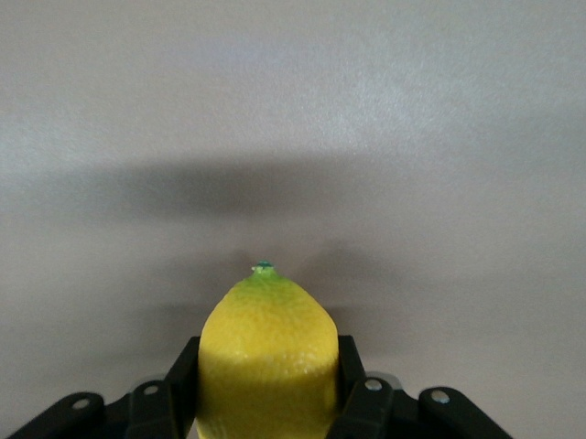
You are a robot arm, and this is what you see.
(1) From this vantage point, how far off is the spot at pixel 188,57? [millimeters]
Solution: About 166 mm.
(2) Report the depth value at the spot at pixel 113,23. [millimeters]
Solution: I'd estimate 164 mm.
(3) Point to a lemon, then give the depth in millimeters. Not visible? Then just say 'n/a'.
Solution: 266,352, 121 mm
